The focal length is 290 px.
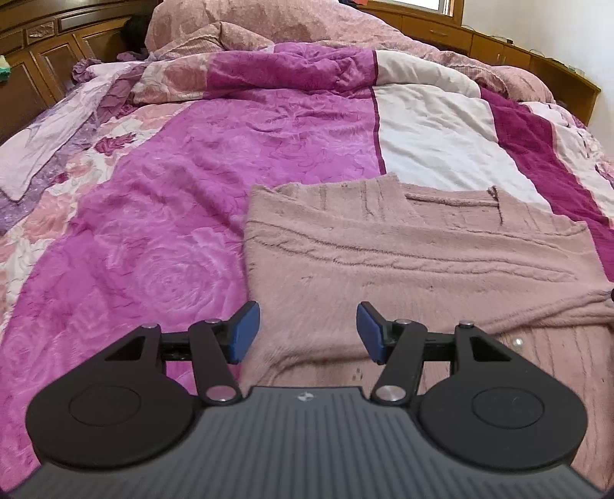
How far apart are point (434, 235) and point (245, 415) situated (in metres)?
0.256

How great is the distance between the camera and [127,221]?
0.291 metres

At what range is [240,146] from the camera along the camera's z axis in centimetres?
39.3

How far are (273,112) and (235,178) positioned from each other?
0.824 feet

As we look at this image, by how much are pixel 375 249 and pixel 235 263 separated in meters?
0.126

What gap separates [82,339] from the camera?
18.4 centimetres

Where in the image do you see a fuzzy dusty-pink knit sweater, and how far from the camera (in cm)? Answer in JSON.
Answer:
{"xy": [421, 269], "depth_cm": 23.6}

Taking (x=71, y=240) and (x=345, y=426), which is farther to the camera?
(x=71, y=240)

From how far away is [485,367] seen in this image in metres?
0.062

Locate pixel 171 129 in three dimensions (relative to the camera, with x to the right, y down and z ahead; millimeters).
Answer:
(-268, -220, 490)

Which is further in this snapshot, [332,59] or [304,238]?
[332,59]

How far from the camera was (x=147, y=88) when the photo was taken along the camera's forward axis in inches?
22.93

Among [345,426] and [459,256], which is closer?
[345,426]

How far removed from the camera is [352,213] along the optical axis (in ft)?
0.985

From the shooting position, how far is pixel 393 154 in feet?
1.357

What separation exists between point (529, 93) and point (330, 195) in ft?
3.140

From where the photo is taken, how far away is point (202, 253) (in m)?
0.257

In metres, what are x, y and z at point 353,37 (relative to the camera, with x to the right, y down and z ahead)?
(0.173, -0.760, 0.862)
